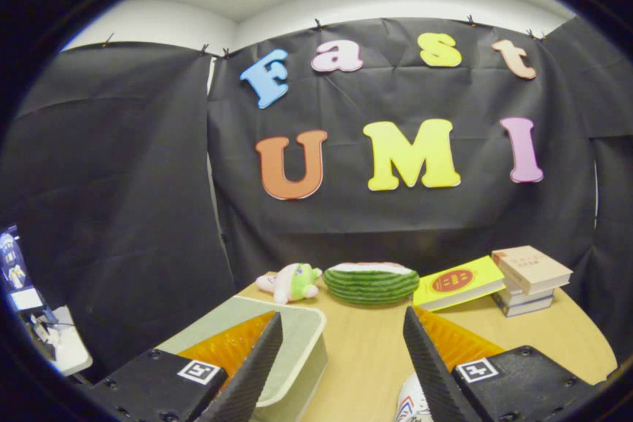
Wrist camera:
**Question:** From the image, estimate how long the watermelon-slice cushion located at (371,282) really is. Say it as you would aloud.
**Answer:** twenty-eight centimetres

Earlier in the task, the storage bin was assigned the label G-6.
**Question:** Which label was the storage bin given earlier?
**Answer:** The storage bin was given the label G-6.

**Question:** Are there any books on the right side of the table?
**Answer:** Yes, there are several books on the right side of the table.

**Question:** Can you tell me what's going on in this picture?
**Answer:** A two-fingered gripper reaches toward a wooden table holding a bin, a plush toy, a watermelon-like object and some books, with colorful letters hanging on a black cloth behind it.

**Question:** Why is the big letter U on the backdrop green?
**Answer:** The letter U is actually an orange-brown color, not green.

